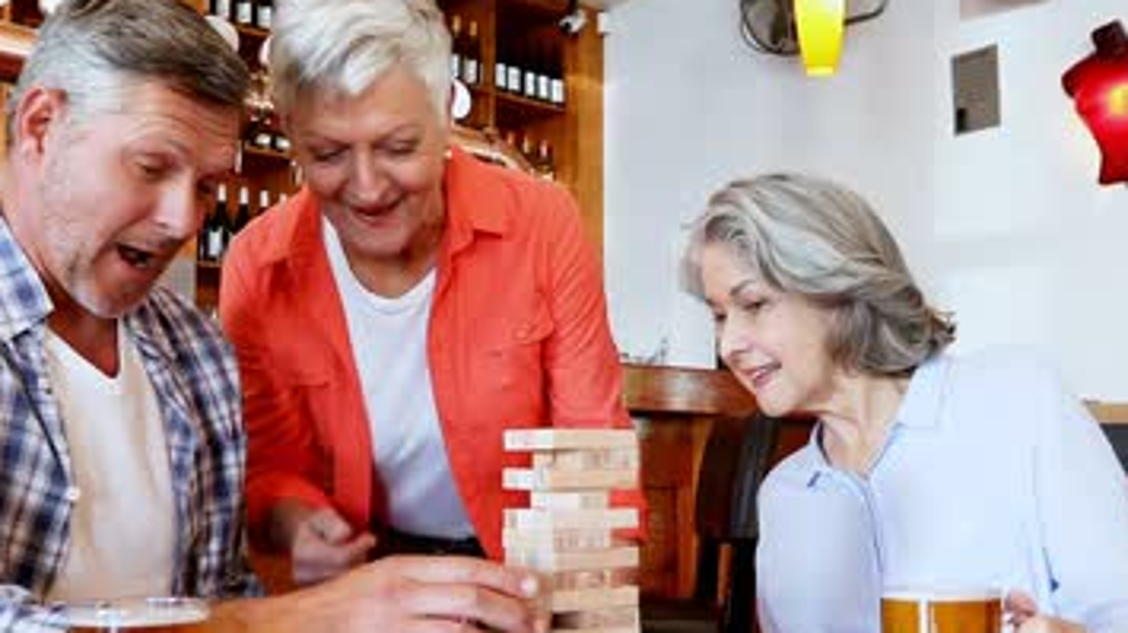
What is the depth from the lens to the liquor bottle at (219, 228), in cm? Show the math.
Edges: (229, 182), (213, 265)
Actual size across the view ≈ 31.4 cm
Apparent size = √((229 - 213)² + (265 - 182)²) = 85 px
Focal length ≈ 1390 px
Depth = focal length · actual size / apparent size = 1390 · 31.4 / 85 = 513.5 cm
